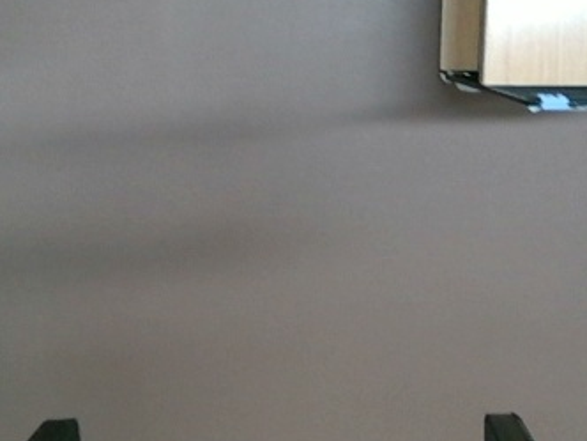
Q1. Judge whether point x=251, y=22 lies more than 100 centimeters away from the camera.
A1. no

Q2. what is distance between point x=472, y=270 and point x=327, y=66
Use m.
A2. 0.247 meters or so.

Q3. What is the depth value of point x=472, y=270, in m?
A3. It's about 0.674 meters away.

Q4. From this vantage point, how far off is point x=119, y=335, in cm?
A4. That's 69.5 centimeters.

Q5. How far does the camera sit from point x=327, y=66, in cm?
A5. 62.3 centimeters or so.

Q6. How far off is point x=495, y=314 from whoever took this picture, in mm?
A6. 687 millimeters or so.

